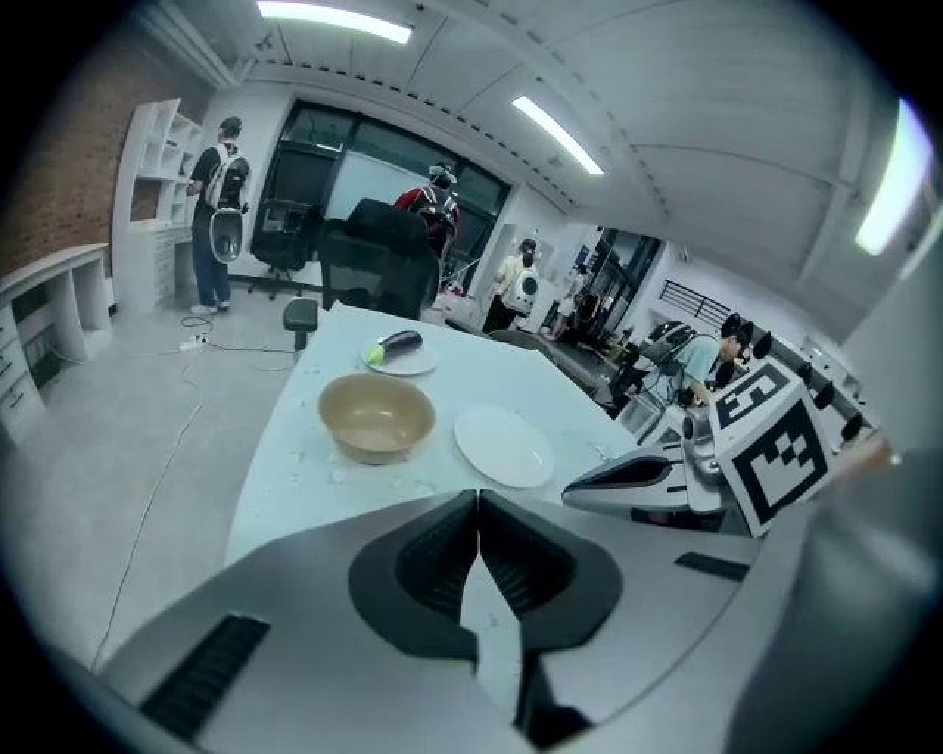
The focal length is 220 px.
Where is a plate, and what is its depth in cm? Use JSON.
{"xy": [498, 444], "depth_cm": 30.0}
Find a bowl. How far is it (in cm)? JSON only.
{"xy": [374, 414], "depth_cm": 24.8}
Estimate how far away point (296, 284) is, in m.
2.292
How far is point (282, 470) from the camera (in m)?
0.151
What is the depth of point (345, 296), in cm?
79.4
